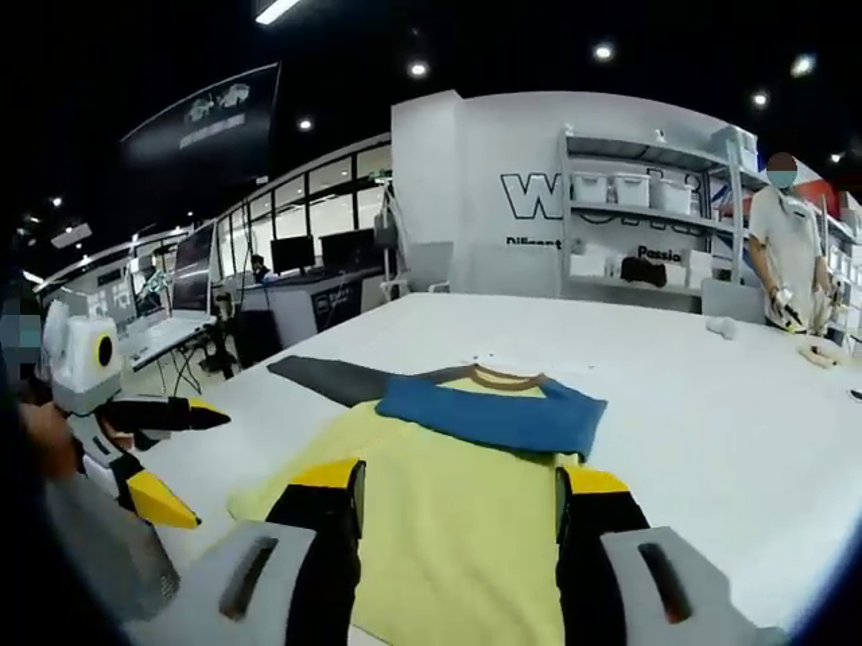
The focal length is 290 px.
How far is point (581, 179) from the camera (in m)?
1.668
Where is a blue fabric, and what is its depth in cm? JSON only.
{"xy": [558, 423], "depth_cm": 33.4}
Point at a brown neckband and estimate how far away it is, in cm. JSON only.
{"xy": [521, 382], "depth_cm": 43.7}
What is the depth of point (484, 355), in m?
0.569
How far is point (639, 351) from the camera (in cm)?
53.1
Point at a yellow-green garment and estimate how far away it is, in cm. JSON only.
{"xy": [459, 545], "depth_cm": 19.3}
